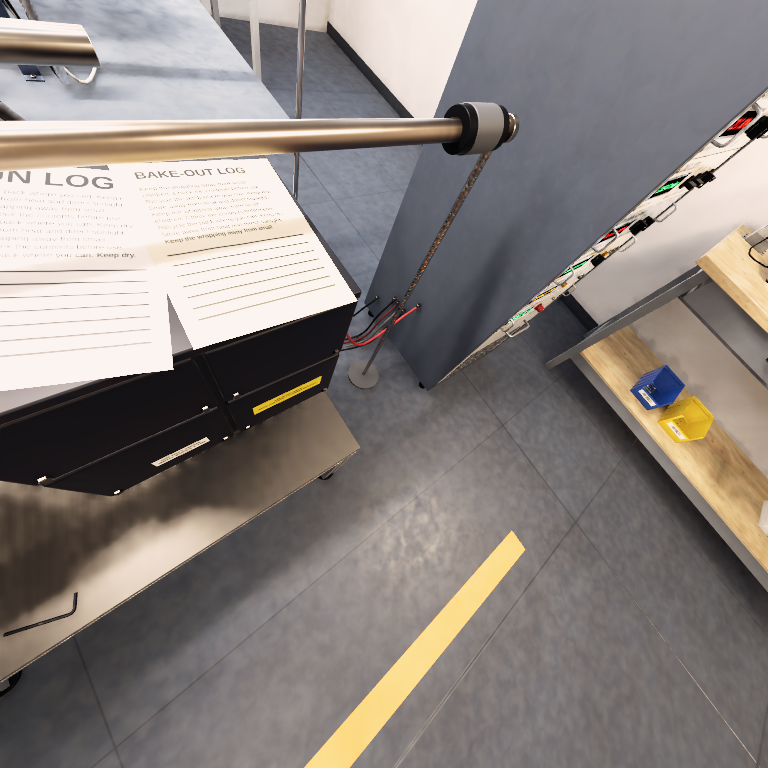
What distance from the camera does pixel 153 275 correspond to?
340 mm

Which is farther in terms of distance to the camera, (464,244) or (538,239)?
(464,244)

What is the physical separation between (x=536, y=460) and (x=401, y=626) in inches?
41.08

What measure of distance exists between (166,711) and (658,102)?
6.176 ft

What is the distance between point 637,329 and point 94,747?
3096 mm

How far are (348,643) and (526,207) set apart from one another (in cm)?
150.4

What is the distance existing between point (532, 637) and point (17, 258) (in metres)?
1.821

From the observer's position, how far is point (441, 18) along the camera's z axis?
2.126 meters

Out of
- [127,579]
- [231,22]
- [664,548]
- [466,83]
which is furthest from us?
[231,22]

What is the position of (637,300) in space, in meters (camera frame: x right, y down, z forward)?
(1.669, -0.550, 1.940)

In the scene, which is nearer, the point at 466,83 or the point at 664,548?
the point at 466,83

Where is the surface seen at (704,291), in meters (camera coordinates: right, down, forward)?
(1.338, -0.386, 1.230)

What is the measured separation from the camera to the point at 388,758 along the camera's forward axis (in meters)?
0.959

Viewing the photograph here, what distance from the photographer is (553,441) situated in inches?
67.10

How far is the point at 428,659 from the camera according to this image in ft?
3.608

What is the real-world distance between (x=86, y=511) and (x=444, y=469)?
123.3 centimetres

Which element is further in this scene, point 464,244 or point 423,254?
point 423,254

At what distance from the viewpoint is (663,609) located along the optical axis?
4.854 feet

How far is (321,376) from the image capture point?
0.631 metres

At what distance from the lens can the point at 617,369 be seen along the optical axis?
69.16 inches

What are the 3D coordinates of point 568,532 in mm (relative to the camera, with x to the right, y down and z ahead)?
(935, 753, 1494)

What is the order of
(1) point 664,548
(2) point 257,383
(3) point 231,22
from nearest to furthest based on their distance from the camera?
(2) point 257,383
(1) point 664,548
(3) point 231,22

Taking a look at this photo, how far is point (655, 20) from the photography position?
19.79 inches
